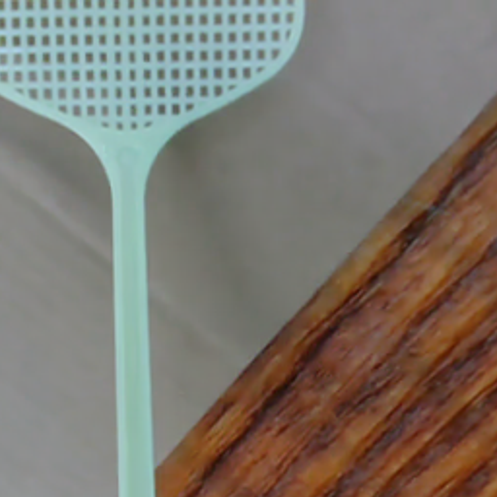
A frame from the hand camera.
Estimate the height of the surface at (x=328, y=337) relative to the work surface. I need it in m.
Its height is 0.000 metres.

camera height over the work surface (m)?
It's 0.291 metres up.

